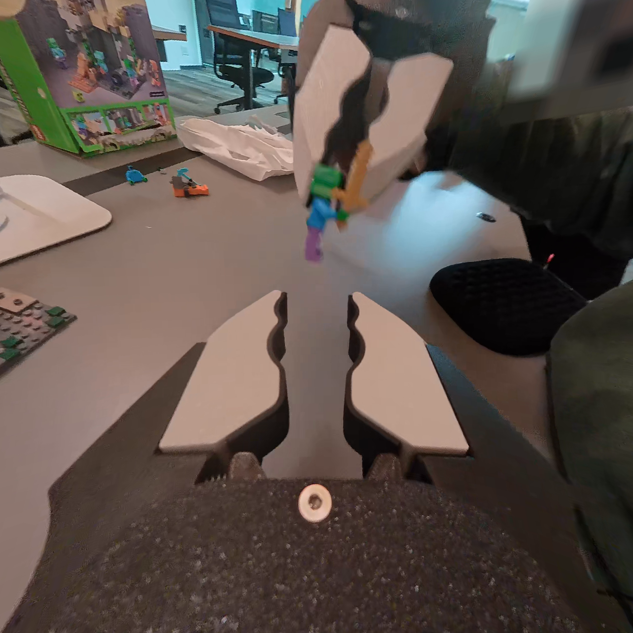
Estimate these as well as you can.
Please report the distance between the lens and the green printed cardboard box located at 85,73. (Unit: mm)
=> 378 mm.
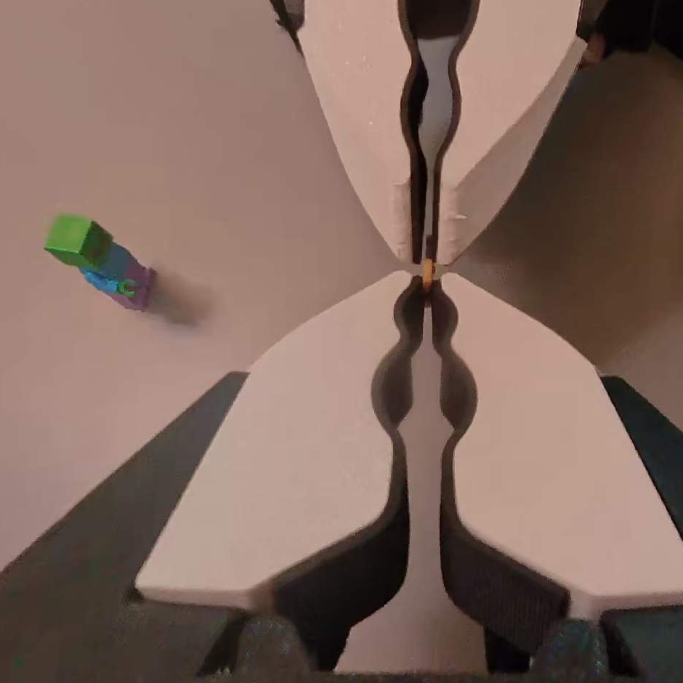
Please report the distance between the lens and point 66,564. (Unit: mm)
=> 72 mm.
